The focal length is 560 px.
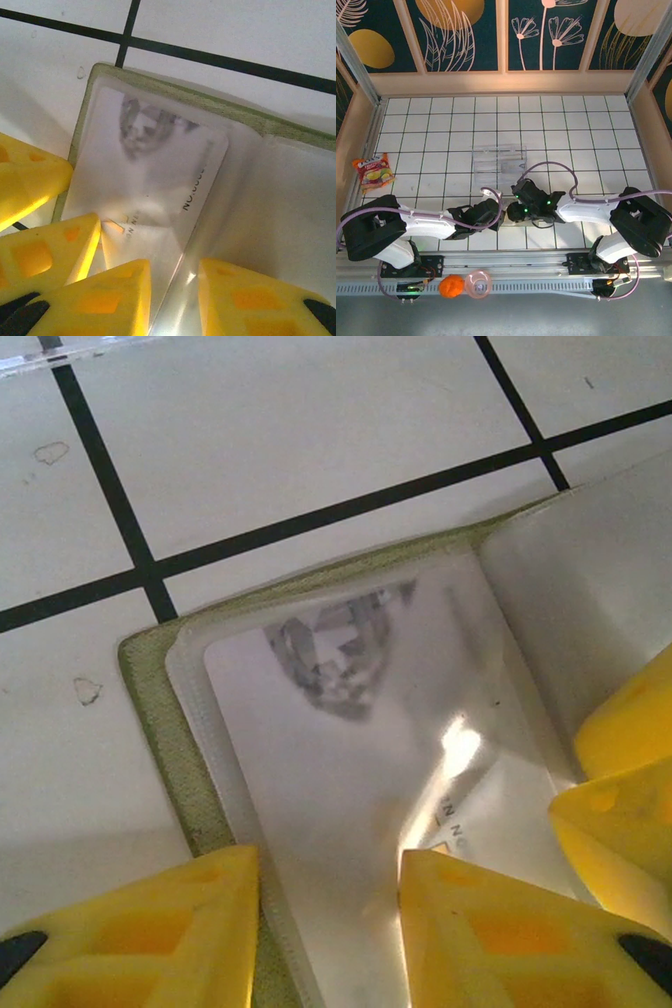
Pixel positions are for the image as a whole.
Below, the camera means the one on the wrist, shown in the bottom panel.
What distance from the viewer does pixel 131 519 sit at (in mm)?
107

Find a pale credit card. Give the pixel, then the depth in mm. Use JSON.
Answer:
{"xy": [339, 757], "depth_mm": 102}

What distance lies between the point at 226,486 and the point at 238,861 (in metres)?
0.07

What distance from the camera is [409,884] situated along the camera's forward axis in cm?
8.7

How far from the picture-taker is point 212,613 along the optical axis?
10.5cm

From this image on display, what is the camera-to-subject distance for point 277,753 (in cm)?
9.9

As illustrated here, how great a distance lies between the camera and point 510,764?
11.1 centimetres

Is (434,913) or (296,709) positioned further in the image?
(296,709)

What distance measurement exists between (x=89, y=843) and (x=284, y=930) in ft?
0.12

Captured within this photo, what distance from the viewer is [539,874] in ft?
0.35

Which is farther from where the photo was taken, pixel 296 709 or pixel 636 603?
pixel 636 603

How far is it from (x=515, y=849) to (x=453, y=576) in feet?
0.18

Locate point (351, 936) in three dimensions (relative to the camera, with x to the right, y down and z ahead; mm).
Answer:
(3, 46, 96)

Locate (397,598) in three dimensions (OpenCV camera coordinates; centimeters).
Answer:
(1.2, -1.5, 11.2)

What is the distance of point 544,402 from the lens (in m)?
0.14

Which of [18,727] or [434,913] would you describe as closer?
[434,913]

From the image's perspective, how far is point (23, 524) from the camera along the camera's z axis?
101 millimetres

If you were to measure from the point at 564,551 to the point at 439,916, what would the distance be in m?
0.09

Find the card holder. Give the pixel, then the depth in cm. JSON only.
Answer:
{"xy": [150, 687], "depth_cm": 10.0}
